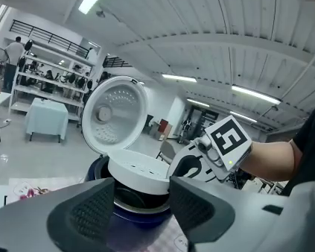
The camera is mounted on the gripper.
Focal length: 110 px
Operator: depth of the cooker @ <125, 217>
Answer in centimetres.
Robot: 18.1 centimetres
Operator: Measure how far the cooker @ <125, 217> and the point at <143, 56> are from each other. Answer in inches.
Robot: 161.8 inches
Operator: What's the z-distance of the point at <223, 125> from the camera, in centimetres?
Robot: 21.6 centimetres
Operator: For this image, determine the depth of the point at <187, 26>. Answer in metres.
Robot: 1.709 metres
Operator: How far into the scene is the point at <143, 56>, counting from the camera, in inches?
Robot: 134.0 inches
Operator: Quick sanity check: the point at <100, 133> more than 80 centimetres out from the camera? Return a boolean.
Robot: false
